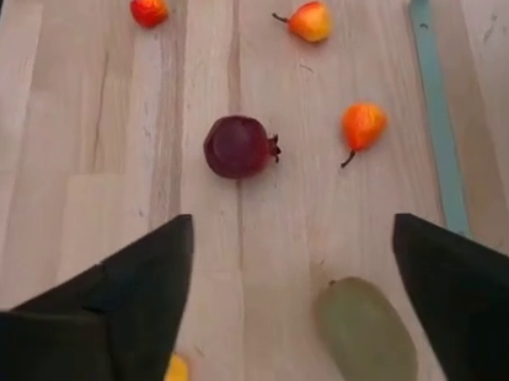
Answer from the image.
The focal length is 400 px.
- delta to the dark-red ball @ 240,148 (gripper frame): 2.0cm left / 3.0cm down / 15.9cm forward
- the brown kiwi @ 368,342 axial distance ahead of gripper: 7.5cm
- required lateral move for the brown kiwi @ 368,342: right
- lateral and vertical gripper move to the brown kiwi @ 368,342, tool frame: 5.3cm right / 11.5cm down
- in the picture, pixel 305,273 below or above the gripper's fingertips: below
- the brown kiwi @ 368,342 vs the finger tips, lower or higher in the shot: lower
